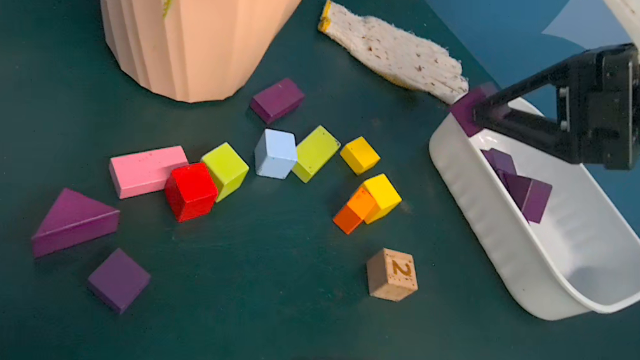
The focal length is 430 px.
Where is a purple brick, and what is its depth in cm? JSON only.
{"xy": [117, 280], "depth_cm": 28.4}
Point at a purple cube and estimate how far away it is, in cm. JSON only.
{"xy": [278, 99], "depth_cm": 43.5}
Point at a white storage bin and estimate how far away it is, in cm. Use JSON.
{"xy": [575, 264], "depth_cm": 48.9}
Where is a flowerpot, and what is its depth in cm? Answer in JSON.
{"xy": [194, 55], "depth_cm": 35.3}
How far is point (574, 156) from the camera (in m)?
0.287
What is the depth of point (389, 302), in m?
0.371
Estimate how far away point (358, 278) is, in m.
0.373
